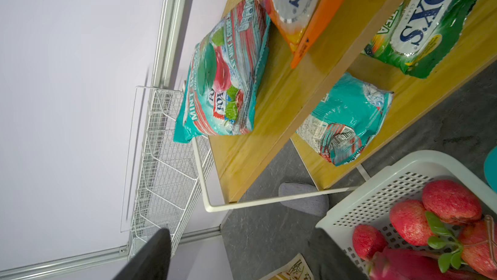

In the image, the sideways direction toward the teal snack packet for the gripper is right.
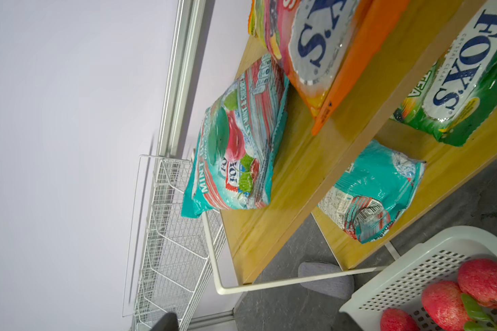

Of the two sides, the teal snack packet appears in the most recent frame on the right.
